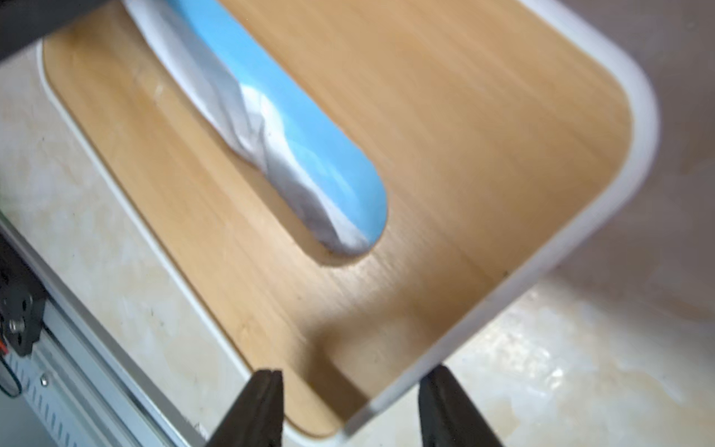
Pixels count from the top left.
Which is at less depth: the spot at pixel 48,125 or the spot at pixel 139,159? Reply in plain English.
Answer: Checking the spot at pixel 48,125 against the spot at pixel 139,159, the one with less depth is the spot at pixel 139,159.
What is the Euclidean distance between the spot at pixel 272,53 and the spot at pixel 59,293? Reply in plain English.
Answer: The segment joining the spot at pixel 272,53 and the spot at pixel 59,293 has a length of 305 mm.
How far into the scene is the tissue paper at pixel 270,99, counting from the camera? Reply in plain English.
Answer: The distance between the camera and the tissue paper at pixel 270,99 comes out to 104 mm.
